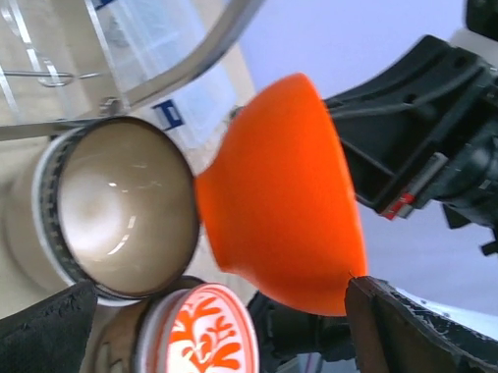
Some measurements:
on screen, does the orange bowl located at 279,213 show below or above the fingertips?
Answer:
Above
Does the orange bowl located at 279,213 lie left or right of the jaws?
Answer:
Right
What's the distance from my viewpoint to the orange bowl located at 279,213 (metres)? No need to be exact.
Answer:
0.16 meters
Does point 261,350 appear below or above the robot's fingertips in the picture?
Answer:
Below
